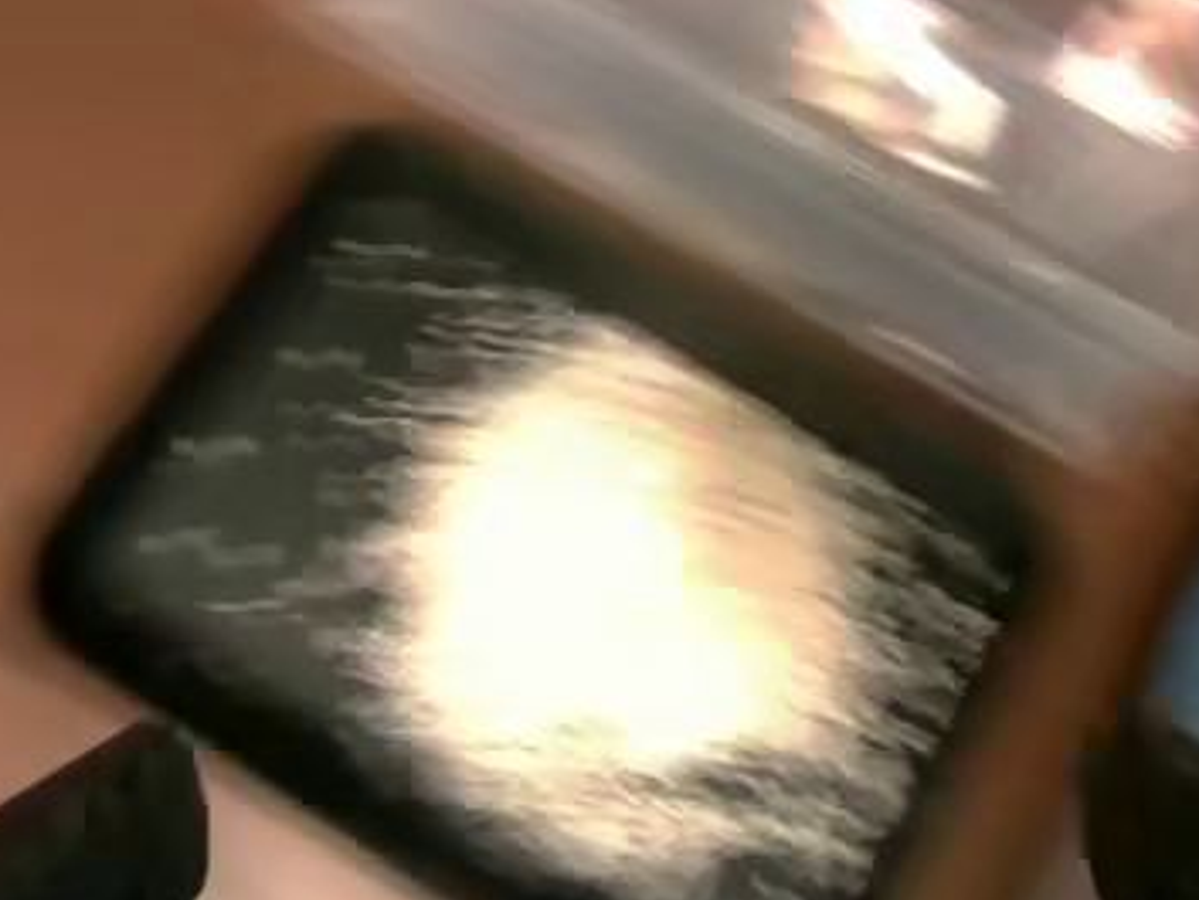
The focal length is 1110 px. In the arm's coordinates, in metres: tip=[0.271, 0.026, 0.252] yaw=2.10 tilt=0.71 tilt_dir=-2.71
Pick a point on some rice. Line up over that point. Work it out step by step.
Rice: at (596, 572)
Spot straight below the gripper: (562, 701)
Error right in the picture ≈ 0.010 m
Error up in the picture ≈ 0.041 m
Picture right, in the arm's axes = (cos(yaw), sin(yaw)) = (cos(2.10), sin(2.10)) = (-0.505, 0.863)
Picture up, in the arm's axes = (-sin(yaw), cos(yaw)) = (-0.863, -0.505)
Move = error right * picture right + error up * picture up = 0.010 * (-0.505, 0.863) + 0.041 * (-0.863, -0.505) = (-0.040, -0.012) m
Goal = tip + move = (0.271, 0.026) + (-0.040, -0.012) = (0.231, 0.014) m
Distance to move = sqrt((-0.040)^2 + (-0.012)^2) = 0.042 m
Already lined up (within 0.02 m)? 0.042 >= 0.02, so no
